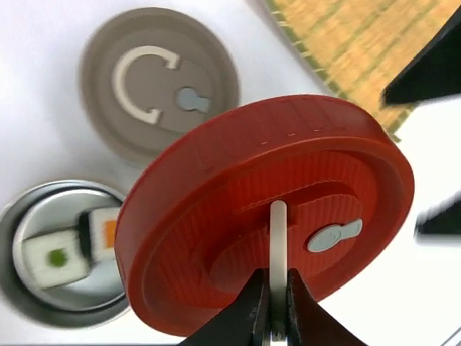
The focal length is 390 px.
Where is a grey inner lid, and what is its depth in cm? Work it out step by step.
Pixel: (158, 75)
Endpoints: (90, 117), (214, 36)
Size in pixels = sqrt((214 - 90)**2 + (117 - 36)**2) = 148 px
True size ~ 10.9 cm
Depth = focal length * true size / size in pixels = 390 * 10.9 / 148 = 28.7 cm
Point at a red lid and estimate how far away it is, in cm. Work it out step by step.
Pixel: (191, 242)
Endpoints: (114, 248), (409, 167)
Size in pixels = sqrt((409 - 114)**2 + (248 - 167)**2) = 306 px
True size ~ 10.1 cm
Depth = focal length * true size / size in pixels = 390 * 10.1 / 306 = 12.9 cm
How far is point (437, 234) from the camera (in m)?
0.163
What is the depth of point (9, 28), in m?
0.308
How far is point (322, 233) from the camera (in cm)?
14.9
